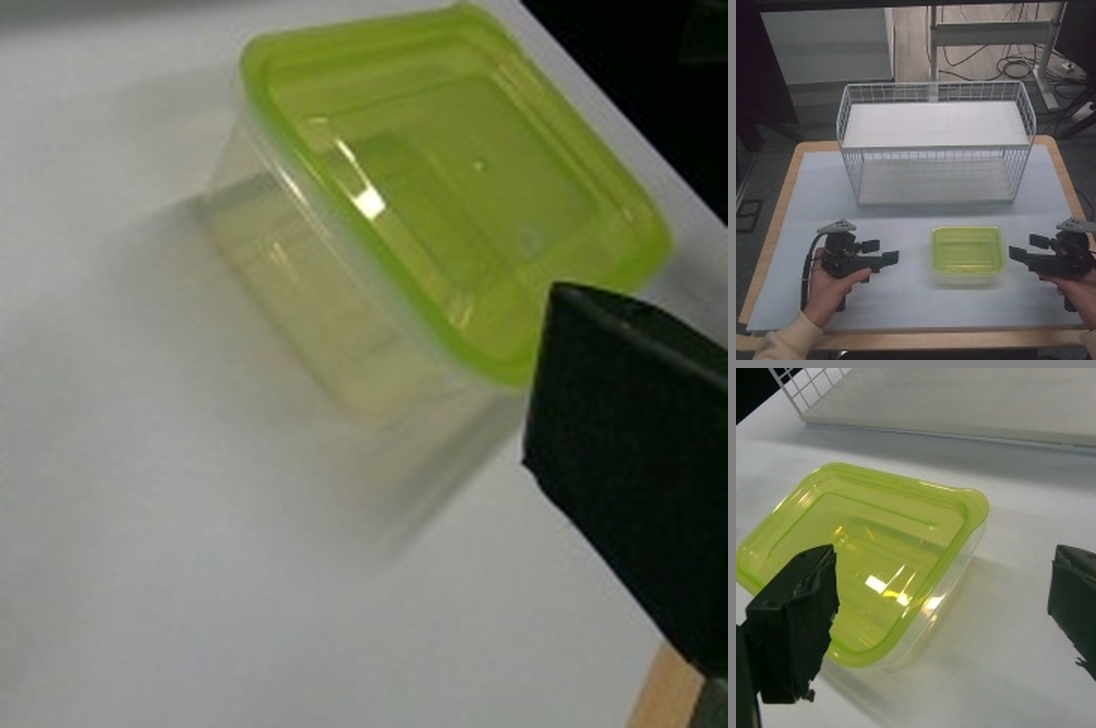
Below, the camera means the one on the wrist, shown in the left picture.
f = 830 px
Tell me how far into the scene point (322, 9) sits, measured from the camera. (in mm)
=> 351 millimeters
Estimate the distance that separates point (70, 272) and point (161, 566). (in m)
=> 0.078 meters
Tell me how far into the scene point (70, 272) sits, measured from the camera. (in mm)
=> 200 millimeters
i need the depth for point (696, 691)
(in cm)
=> 27.0 centimeters
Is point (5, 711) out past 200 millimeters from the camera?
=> No
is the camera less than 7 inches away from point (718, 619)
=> Yes
